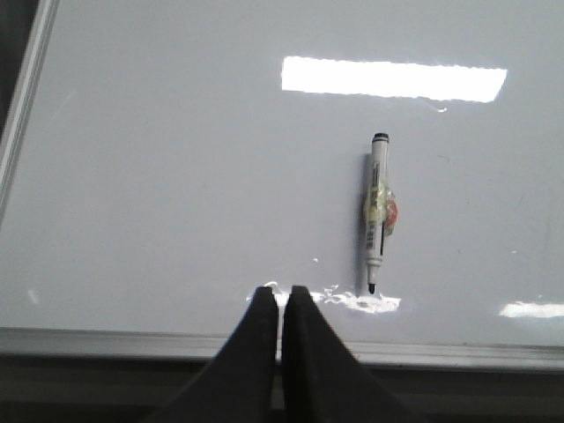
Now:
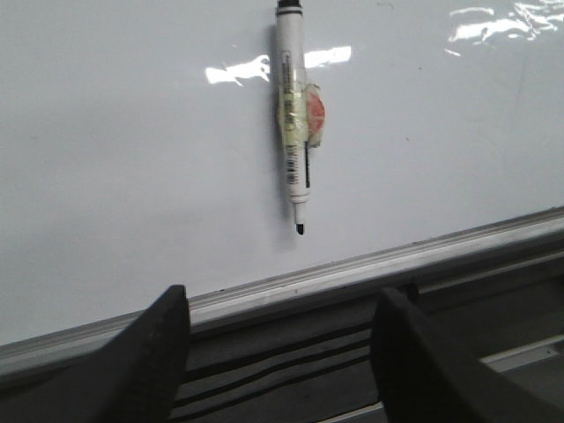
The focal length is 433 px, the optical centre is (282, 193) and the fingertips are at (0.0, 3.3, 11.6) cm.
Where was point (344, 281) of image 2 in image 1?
[401, 359]
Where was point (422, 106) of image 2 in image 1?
[471, 228]
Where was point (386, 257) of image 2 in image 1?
[439, 349]
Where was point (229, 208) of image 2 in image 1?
[317, 267]
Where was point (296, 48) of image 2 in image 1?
[384, 160]
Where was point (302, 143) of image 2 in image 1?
[380, 221]
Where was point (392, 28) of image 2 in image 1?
[449, 173]
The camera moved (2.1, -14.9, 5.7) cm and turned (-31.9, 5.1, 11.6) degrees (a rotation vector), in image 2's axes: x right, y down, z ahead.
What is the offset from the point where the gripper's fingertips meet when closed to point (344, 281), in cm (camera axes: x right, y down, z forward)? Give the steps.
In image 1: (401, 359)
Lens distortion: small
Without the rotation = (401, 359) rotated by (31.9, -5.1, -11.6) degrees = (361, 88)
Disparity in y = 88 - 281 = -193 px
Pixels from centre = 88 - 193 = -105 px
Depth = (focal length * move down - pixels from centre * move ahead) / disparity = (433 * (-14.9) - (-105) * 5.7) / (-193) = (-6451.7 - (-598.5)) / (-193) = -5853.2 / (-193) = 30.3 cm
Right of the camera = (x - centre x) * depth / focal length = (344 - 282) * 30.3 / 433 = 4.3 cm
Down from the camera = (y - centre y) * depth / focal length = (281 - 193) * 30.3 / 433 = 6.2 cm
Offset = (right, down, depth) - fingertips = (4.3, 6.2, 30.3) - (0.0, 3.3, 11.6) = (4.3, 2.9, 18.7) cm
Between the fingers? no
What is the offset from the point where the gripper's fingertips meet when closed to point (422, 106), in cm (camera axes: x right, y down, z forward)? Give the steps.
In image 1: (471, 228)
Lens distortion: small
Without the rotation = (471, 228) rotated by (31.9, -5.1, -11.6) degrees = (427, -67)
Disparity in y = -67 - 106 = -173 px
Pixels from centre = -67 - 193 = -260 px
Depth = (focal length * move down - pixels from centre * move ahead) / disparity = (433 * (-14.9) - (-260) * 5.7) / (-173) = (-6451.7 - (-1482)) / (-173) = -4969.7 / (-173) = 28.7 cm
Right of the camera = (x - centre x) * depth / focal length = (422 - 282) * 28.7 / 433 = 9.3 cm
Down from the camera = (y - centre y) * depth / focal length = (106 - 193) * 28.7 / 433 = -5.8 cm
Offset = (right, down, depth) - fingertips = (9.3, -5.8, 28.7) - (0.0, 3.3, 11.6) = (9.3, -9.1, 17.1) cm
Between the fingers? no
